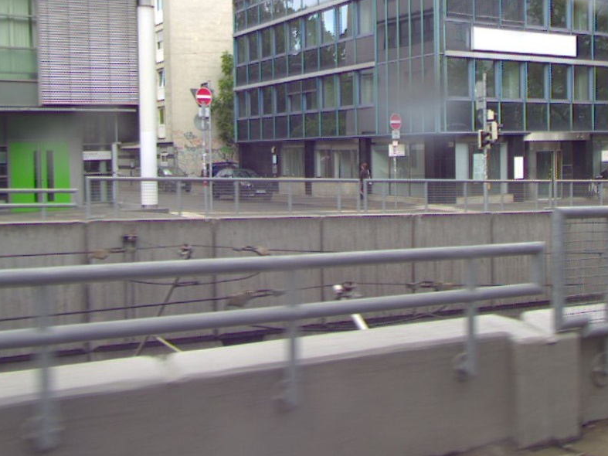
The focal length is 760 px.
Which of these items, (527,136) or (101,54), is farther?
(527,136)

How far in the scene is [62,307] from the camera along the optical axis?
1064 cm

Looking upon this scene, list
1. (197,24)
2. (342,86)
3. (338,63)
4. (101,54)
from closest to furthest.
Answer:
(101,54) < (338,63) < (342,86) < (197,24)

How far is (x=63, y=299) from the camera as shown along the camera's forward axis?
34.8ft

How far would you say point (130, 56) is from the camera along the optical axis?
23.2 m

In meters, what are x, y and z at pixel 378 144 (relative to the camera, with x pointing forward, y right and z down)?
(35.58, 3.50, -3.75)

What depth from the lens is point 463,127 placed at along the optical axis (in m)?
31.2

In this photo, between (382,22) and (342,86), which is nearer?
(382,22)

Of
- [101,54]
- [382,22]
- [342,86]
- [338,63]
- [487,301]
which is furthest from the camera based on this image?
[342,86]

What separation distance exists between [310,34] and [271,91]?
4.05 m

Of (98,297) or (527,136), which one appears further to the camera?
(527,136)

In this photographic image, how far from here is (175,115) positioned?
55406 mm

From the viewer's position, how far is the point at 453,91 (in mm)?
30752

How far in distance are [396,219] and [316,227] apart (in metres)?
1.72

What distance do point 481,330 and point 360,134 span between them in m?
20.9

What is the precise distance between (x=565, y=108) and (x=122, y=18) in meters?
20.9

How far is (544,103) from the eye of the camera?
111 ft

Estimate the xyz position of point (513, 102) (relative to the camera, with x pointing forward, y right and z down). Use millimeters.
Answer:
(32540, 8902, -5164)

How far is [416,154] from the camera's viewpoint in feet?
121

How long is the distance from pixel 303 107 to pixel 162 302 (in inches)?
1107

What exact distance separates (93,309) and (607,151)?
31702 millimetres

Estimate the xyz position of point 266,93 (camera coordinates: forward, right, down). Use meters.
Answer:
(46.33, -2.30, -7.92)

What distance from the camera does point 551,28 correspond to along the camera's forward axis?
33.5 m
